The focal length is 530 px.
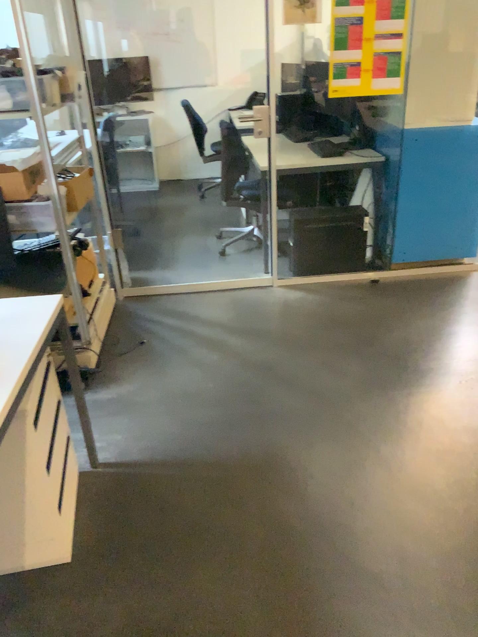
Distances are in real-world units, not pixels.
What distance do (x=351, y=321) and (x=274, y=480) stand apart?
1.29m

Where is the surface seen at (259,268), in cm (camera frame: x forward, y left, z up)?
(373, -15, 30)

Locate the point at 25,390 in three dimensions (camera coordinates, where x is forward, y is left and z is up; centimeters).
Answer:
(143, 57, -21)

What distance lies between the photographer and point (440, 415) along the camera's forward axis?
221cm

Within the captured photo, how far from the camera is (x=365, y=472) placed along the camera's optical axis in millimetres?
1950

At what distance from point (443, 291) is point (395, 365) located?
0.96 metres

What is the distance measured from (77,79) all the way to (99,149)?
0.55 meters

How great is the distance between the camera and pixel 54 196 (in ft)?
7.75

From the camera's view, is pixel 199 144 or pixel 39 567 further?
pixel 199 144

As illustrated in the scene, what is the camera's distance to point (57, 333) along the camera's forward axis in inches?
70.8

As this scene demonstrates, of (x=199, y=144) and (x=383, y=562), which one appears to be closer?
(x=383, y=562)

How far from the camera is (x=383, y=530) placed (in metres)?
1.73

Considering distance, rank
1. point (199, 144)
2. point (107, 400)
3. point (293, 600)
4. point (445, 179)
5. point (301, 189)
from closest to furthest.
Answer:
point (293, 600) → point (107, 400) → point (445, 179) → point (199, 144) → point (301, 189)

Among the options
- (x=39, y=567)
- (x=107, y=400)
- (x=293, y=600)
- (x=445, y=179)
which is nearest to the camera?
(x=293, y=600)

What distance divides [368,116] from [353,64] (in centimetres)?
67

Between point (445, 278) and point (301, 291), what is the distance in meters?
0.95

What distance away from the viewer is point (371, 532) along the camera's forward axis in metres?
1.72

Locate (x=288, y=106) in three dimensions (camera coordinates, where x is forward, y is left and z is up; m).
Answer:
(4.25, -0.41, 1.64)

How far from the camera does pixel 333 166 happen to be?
3518mm

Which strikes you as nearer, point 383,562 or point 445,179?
point 383,562

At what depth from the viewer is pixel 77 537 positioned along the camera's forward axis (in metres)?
1.75

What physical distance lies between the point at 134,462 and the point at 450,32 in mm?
2797

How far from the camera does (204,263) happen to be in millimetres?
3898
